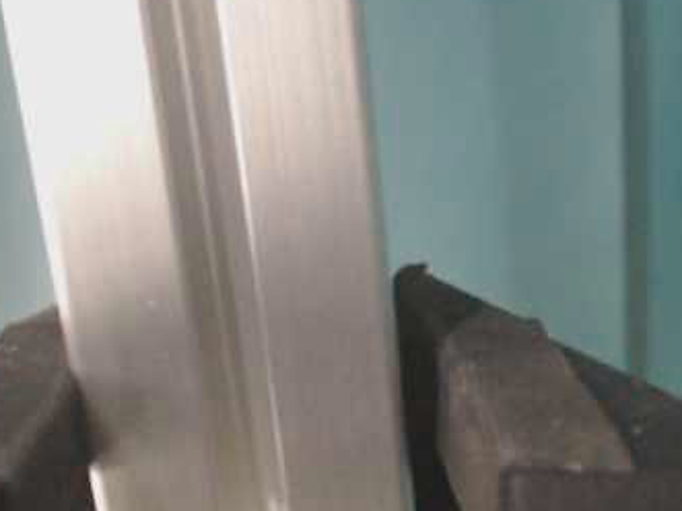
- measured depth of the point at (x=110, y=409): 0.125 meters
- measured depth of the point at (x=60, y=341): 0.128 meters
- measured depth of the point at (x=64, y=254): 0.121 meters
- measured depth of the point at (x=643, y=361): 0.388 meters
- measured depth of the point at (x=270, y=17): 0.116 meters
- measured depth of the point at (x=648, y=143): 0.365 meters
